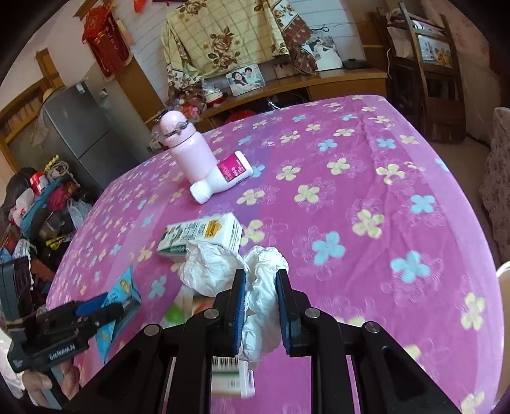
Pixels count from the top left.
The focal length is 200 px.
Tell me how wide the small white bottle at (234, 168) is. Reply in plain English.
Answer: About 1.7 inches, judging by the image.
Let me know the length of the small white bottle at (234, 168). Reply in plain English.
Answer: That's around 4.3 inches.
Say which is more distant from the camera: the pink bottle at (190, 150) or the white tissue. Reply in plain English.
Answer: The pink bottle is more distant.
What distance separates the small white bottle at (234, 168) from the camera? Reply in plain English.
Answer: Around 12.3 inches.
